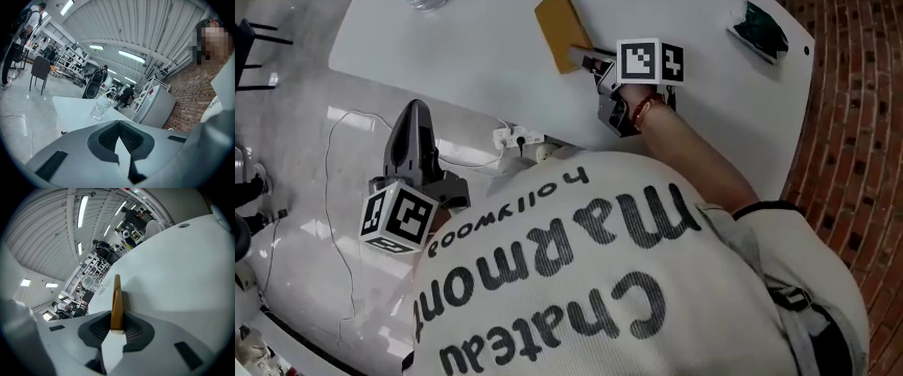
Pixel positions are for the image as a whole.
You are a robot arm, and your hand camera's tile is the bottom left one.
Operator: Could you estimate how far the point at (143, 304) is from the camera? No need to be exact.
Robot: 109 millimeters
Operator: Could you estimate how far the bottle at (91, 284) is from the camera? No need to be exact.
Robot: 340 millimeters
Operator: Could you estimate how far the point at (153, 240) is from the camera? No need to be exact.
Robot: 223 millimeters
